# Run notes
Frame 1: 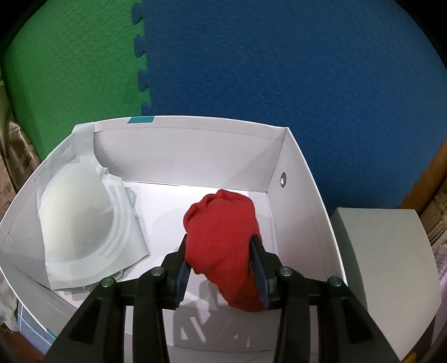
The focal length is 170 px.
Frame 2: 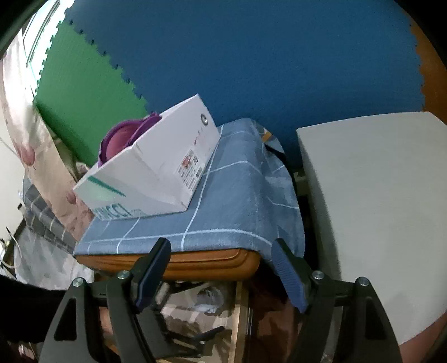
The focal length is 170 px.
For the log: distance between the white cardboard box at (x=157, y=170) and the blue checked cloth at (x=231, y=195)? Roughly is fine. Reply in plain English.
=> Straight-line distance, the white cardboard box at (x=157, y=170) to the blue checked cloth at (x=231, y=195): 4 inches.
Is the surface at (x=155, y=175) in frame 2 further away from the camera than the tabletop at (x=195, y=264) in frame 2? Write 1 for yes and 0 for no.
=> 1
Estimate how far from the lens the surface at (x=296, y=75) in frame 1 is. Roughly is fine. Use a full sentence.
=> The distance from the camera to the surface at (x=296, y=75) in frame 1 is 9 inches.
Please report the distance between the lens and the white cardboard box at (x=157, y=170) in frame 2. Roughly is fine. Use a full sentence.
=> The camera is separated from the white cardboard box at (x=157, y=170) in frame 2 by 8 inches.
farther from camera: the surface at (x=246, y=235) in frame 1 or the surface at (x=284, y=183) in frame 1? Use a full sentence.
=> Of the surface at (x=246, y=235) in frame 1 and the surface at (x=284, y=183) in frame 1, the camera is farther from the surface at (x=284, y=183) in frame 1.
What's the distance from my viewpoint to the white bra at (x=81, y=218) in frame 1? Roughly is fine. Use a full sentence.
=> From where the picture was taken, the white bra at (x=81, y=218) in frame 1 is about 5 inches away.
